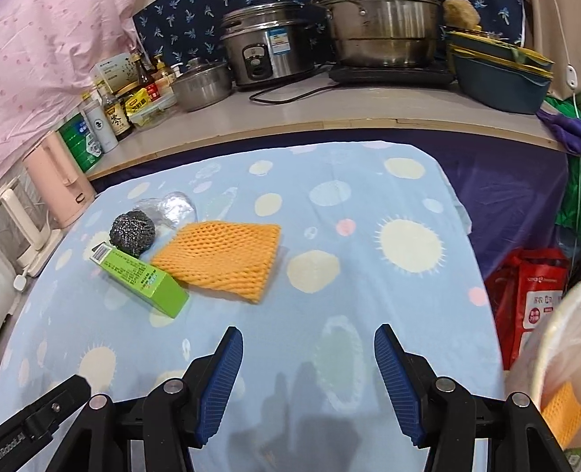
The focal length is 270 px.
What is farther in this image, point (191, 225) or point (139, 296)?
point (191, 225)

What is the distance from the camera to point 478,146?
42.2cm

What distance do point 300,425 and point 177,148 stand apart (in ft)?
1.71

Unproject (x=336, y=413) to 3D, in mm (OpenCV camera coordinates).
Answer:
(28, 112, 145)

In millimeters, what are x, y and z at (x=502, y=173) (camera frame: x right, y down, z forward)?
(443, -146, 442)

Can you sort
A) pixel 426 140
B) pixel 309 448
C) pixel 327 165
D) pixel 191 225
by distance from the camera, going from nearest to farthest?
pixel 309 448 → pixel 191 225 → pixel 327 165 → pixel 426 140

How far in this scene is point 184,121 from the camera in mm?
649

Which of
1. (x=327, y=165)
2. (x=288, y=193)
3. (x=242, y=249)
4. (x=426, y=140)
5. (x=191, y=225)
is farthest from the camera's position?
(x=426, y=140)

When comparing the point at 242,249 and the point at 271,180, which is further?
the point at 271,180

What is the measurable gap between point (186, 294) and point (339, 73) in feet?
1.77

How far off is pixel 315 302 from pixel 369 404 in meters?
0.09

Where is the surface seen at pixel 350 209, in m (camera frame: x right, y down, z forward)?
(0.062, -0.028, 0.276)

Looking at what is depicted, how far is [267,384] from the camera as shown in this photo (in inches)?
6.61

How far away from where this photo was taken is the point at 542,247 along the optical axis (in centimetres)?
52.7

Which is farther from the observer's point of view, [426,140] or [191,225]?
[426,140]

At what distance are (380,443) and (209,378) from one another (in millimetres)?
122

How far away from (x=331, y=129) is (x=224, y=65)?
1.587ft

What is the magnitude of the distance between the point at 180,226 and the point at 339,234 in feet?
0.65

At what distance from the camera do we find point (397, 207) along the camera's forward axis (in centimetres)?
26.8

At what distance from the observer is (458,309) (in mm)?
178

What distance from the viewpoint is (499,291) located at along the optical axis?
658 mm

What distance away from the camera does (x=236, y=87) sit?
0.78 meters

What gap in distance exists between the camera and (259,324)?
8.08 inches
